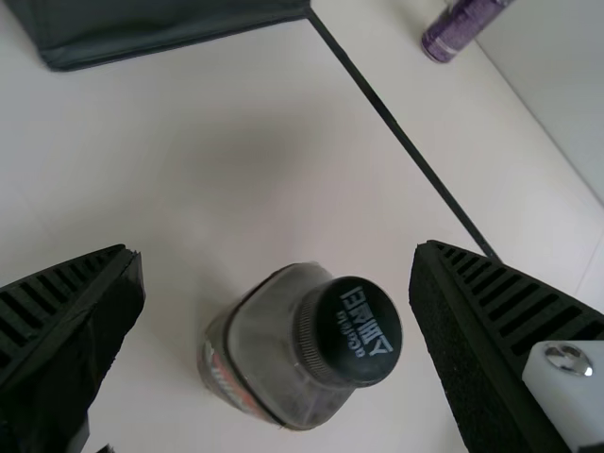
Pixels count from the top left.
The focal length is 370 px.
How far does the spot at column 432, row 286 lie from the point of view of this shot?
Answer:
3.9 inches.
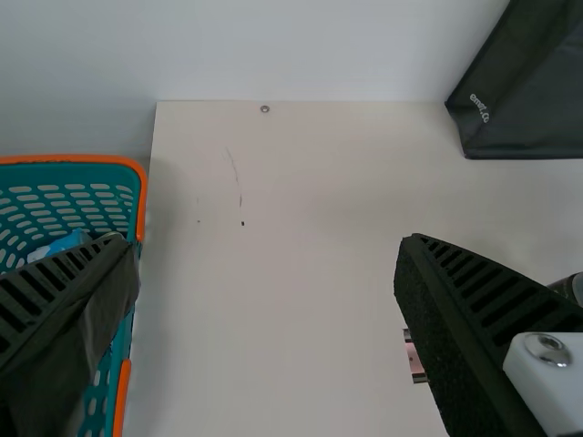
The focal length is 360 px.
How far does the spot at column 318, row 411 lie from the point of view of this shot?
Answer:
14.8 inches.
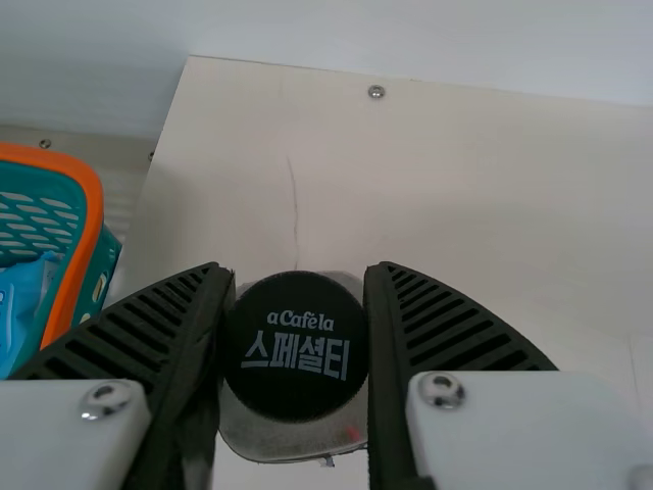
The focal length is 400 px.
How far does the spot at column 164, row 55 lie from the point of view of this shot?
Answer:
13.9 inches.
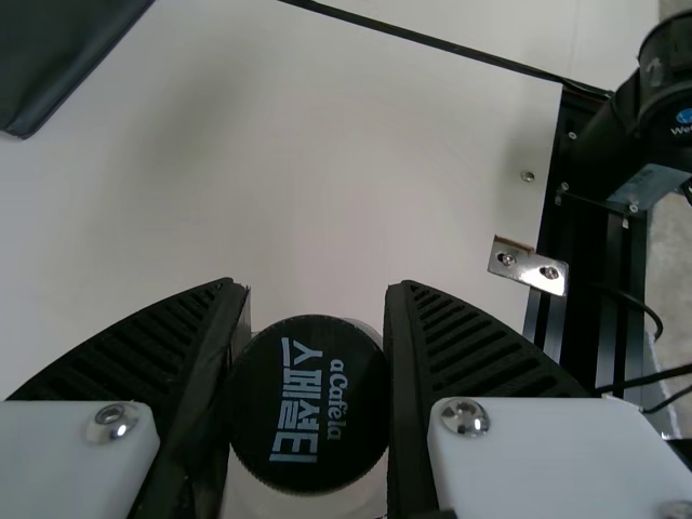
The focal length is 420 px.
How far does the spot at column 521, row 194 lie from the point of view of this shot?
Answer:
15.9 inches.
